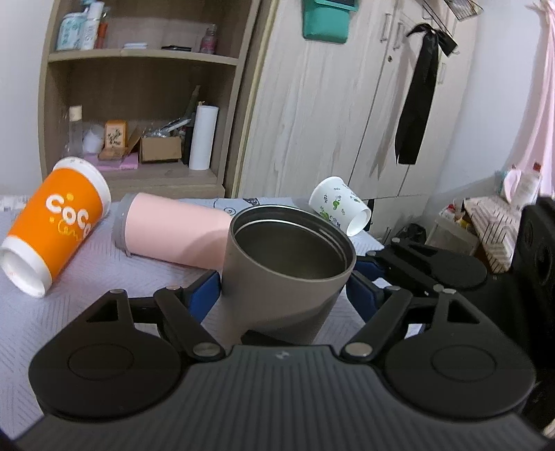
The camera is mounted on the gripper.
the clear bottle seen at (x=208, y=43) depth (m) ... 0.667
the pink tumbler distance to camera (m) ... 0.217
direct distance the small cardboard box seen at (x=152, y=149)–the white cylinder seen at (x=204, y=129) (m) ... 0.157
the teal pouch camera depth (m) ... 0.476
